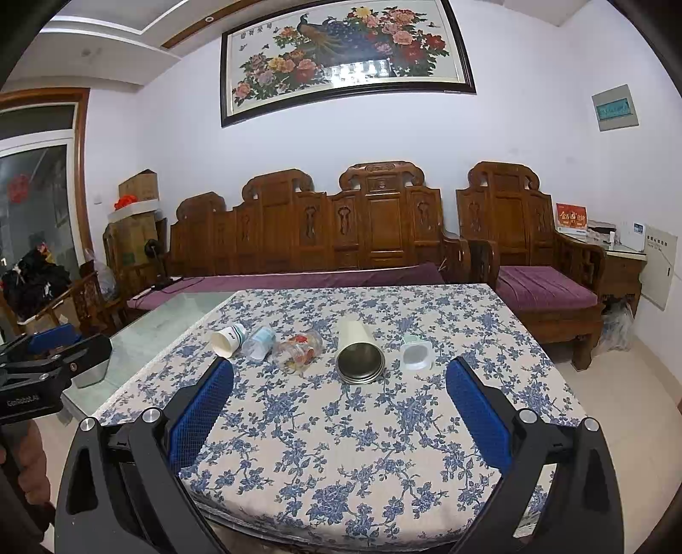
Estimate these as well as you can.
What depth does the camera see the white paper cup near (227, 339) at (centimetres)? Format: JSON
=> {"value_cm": 57}
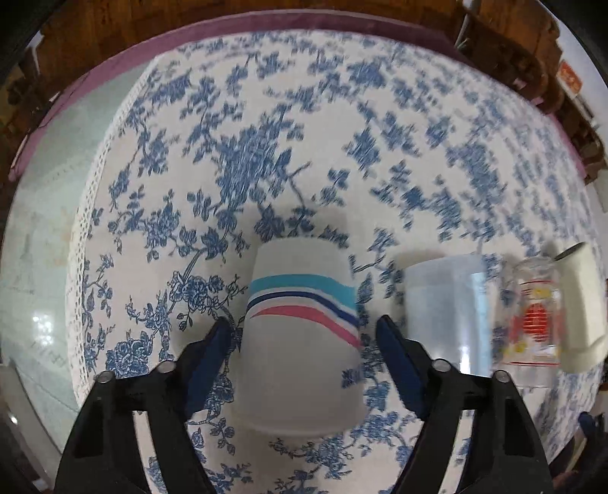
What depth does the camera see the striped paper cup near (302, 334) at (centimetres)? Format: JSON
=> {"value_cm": 9}
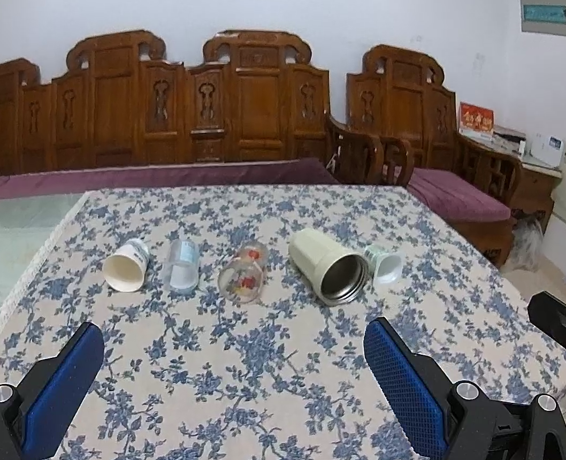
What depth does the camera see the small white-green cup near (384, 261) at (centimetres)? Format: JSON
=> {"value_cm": 55}
